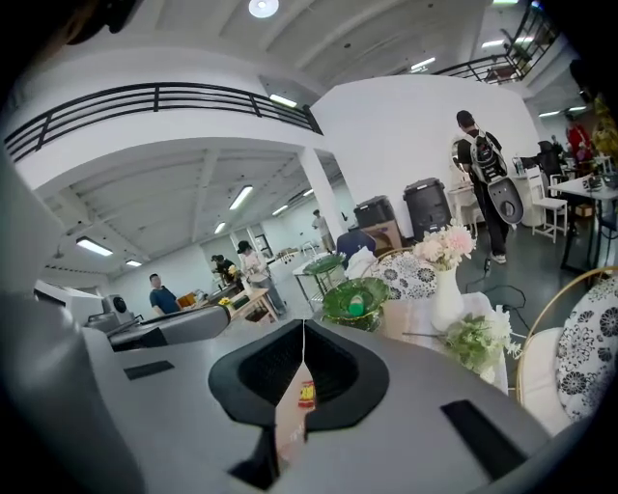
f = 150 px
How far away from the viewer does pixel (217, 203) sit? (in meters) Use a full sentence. Pixel (217, 203) appears at a camera distance of 3.30 m.
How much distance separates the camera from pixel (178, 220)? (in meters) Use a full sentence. Pixel (178, 220) sits 2.88 m from the camera.
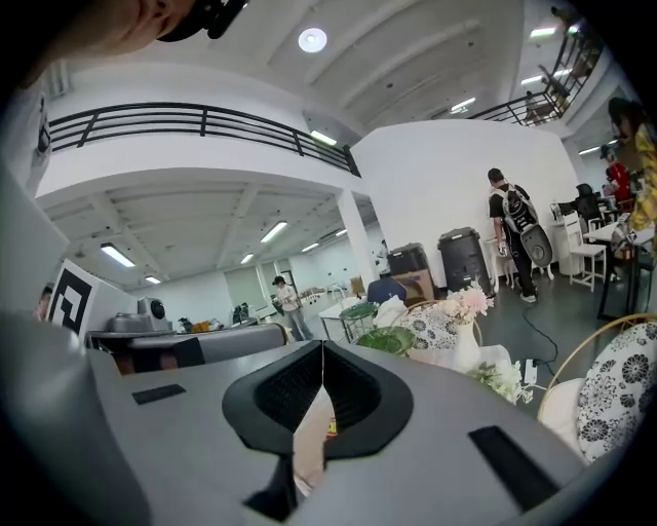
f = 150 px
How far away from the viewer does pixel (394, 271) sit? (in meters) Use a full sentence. Pixel (394, 271) appears at a camera distance of 2.37 m.
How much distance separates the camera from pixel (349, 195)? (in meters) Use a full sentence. Pixel (349, 195) sits 2.64 m from the camera.
